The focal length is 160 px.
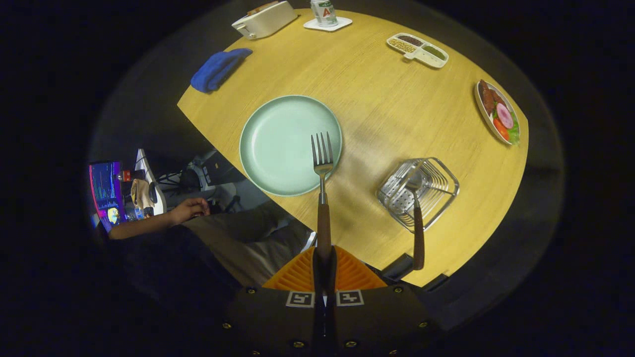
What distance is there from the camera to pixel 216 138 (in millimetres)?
343

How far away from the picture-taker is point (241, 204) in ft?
3.810

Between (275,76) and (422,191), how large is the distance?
1.430 feet

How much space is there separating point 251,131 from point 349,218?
27.9cm

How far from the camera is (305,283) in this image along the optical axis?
8.3 centimetres

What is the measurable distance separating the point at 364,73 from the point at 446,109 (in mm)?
199

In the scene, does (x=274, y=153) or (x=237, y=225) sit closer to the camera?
(x=274, y=153)

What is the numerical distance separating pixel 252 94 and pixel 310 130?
0.661ft

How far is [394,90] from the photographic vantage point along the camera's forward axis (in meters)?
0.253

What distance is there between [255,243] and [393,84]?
1.782ft

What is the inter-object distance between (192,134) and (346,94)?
1.138 m

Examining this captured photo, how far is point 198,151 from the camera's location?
3.426ft

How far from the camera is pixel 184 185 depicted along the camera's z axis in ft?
3.737

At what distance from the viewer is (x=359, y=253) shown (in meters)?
0.298

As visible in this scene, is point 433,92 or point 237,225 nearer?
point 433,92

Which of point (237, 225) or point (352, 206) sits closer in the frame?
point (352, 206)

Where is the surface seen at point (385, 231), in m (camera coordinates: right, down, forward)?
(0.123, 0.103, 0.284)

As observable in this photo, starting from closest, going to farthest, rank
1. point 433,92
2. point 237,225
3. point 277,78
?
point 433,92 → point 277,78 → point 237,225

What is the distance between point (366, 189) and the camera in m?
0.285

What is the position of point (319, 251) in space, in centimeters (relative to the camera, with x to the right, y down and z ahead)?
(-0.1, 6.3, 12.5)

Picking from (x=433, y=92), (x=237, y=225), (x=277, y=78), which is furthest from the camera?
(x=237, y=225)

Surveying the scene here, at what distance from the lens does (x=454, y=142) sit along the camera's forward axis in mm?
237

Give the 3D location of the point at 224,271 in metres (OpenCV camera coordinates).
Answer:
(-0.184, 0.190, 0.227)
